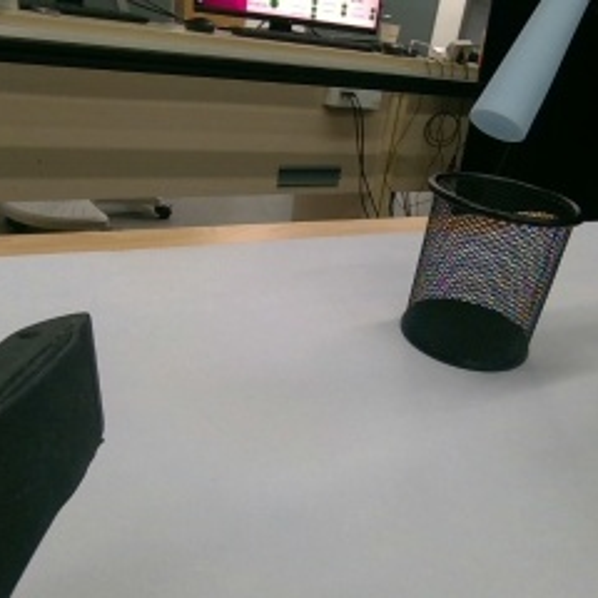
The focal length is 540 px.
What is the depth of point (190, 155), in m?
1.464
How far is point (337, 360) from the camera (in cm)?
31.3
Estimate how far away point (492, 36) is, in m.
1.324
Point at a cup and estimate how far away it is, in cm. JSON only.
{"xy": [502, 223], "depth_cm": 28.0}
